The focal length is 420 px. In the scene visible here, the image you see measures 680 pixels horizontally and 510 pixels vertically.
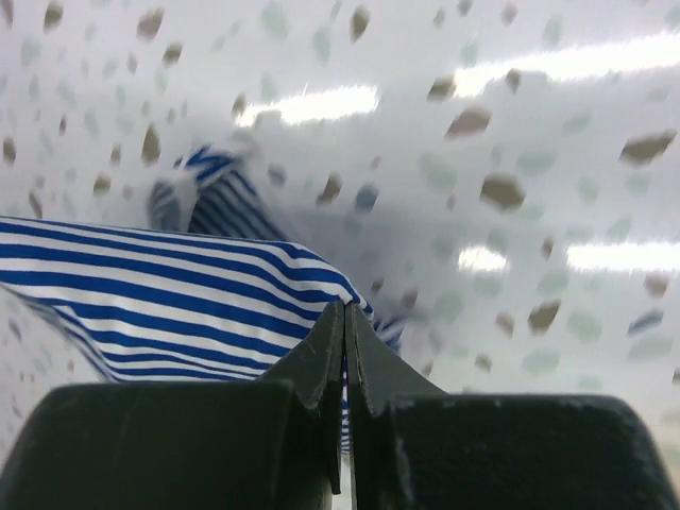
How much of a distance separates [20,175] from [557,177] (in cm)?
37.7

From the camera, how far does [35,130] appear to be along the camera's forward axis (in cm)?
30.0

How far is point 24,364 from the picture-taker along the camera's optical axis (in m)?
0.415

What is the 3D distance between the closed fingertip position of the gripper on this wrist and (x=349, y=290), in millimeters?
14

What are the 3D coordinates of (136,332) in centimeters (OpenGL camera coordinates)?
(-8.7, -2.9, -17.1)

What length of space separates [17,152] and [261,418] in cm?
38.4

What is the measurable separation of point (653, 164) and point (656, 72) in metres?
0.037

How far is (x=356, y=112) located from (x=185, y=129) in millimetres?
112

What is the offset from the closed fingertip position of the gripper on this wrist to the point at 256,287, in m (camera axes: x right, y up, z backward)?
(-0.035, 0.008, -0.017)

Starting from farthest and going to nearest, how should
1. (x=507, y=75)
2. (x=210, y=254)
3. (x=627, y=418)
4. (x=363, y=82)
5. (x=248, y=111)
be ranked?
(x=248, y=111), (x=363, y=82), (x=507, y=75), (x=210, y=254), (x=627, y=418)

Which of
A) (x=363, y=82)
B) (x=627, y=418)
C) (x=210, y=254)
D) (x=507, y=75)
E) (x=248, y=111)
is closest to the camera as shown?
(x=627, y=418)

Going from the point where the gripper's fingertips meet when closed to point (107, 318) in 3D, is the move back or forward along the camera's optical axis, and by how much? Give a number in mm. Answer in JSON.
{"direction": "forward", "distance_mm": 19}

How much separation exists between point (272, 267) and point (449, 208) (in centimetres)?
10.3

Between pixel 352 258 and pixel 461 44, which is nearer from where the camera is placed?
pixel 461 44

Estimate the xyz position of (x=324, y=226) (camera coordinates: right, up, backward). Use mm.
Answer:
(-14, 20, -247)

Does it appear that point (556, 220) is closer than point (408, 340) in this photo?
Yes

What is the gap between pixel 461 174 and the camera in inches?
8.30

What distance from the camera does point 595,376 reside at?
0.223 metres

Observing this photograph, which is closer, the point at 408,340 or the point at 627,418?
the point at 627,418

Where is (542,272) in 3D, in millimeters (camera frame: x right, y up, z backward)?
(100, -6, -214)

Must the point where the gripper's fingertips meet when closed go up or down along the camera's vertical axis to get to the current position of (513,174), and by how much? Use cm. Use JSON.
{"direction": "up", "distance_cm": 6.0}

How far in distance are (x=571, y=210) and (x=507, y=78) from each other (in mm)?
69

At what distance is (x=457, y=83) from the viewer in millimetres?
197

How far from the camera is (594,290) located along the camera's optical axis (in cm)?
20.8

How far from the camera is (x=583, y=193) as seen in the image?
195mm

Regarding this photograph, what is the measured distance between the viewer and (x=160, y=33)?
240 millimetres

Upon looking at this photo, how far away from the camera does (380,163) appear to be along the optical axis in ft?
0.730
